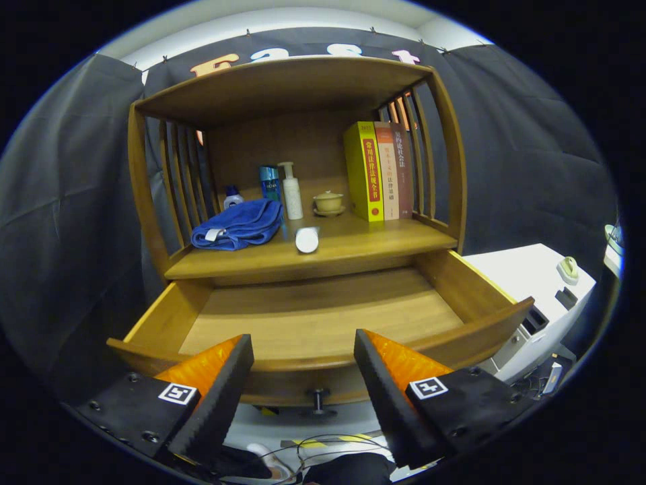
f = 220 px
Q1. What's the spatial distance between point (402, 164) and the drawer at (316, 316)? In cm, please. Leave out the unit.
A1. 42.3

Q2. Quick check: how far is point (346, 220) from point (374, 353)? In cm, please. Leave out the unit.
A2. 46.1

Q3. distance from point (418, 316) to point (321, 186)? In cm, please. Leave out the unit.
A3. 47.1

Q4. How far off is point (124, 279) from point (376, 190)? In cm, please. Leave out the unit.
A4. 100.9

